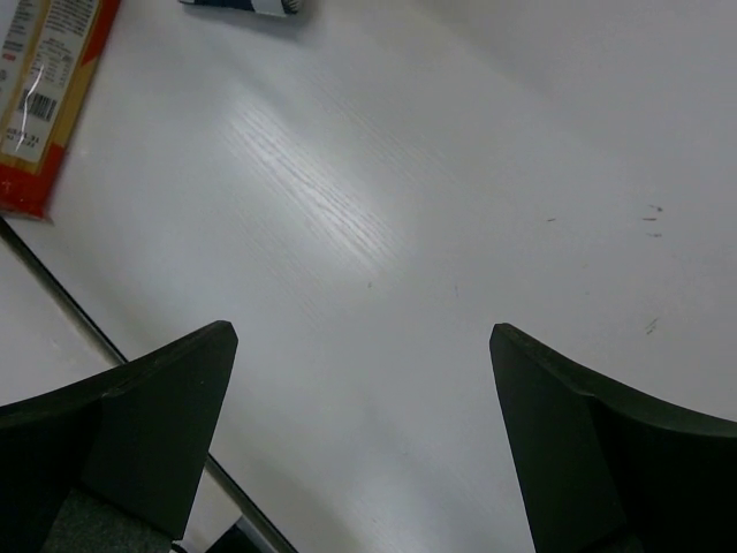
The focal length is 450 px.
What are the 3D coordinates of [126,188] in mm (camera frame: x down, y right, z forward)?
(-76, -228, 404)

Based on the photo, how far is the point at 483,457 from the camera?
1.198ft

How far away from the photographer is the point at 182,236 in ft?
1.30

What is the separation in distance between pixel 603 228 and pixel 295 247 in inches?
10.32

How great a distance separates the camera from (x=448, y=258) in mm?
382

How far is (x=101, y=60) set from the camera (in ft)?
1.37

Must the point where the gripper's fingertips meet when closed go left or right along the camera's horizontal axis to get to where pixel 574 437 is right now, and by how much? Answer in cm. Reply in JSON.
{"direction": "right", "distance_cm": 4.3}

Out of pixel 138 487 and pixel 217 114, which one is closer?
pixel 138 487

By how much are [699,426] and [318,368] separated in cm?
33.4

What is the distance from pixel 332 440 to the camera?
0.37m

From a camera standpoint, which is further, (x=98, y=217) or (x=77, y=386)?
(x=98, y=217)

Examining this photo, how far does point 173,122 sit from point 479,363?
344 millimetres

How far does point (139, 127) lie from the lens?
1.340 ft

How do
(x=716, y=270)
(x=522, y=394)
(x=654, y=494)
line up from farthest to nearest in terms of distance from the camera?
(x=716, y=270), (x=522, y=394), (x=654, y=494)

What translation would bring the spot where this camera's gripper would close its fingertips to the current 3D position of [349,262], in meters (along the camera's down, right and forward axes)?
(-0.029, -0.019, 0.237)

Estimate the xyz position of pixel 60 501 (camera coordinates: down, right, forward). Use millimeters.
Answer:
(36, -50, 70)

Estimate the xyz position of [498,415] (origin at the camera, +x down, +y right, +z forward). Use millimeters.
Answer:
(116, 97, 368)

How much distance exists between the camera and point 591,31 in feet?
1.29

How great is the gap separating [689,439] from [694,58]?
0.46 m

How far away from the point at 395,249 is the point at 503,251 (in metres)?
0.09

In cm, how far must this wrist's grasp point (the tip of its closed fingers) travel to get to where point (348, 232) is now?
24.6

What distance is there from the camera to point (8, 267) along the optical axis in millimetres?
400

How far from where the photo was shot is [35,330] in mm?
393

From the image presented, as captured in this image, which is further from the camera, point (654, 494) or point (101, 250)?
point (101, 250)

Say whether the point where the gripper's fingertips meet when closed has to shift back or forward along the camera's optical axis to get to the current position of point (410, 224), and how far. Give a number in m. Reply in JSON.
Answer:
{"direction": "forward", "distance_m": 0.237}

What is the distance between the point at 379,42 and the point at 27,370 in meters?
0.42

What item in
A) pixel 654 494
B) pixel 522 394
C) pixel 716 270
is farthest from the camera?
pixel 716 270
